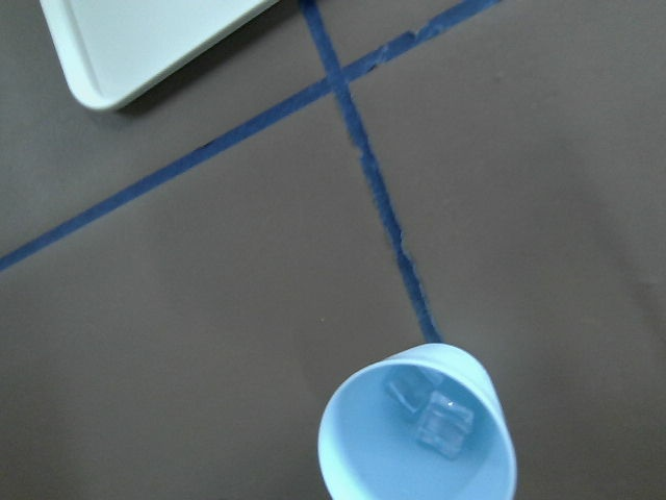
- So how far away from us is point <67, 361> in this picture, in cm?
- The distance between the lens and point <67, 361> is 36.1 cm.
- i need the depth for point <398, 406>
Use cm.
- Point <398, 406> sits 26.1 cm from the camera.
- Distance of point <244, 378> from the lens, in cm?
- From the lens, point <244, 378> is about 30.9 cm away.
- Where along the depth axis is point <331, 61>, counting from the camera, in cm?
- Seen from the camera, point <331, 61> lies at a depth of 28.4 cm.
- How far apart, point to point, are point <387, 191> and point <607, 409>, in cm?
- Measured in 3D, the distance from point <387, 191> to point <607, 409> is 15.8 cm.
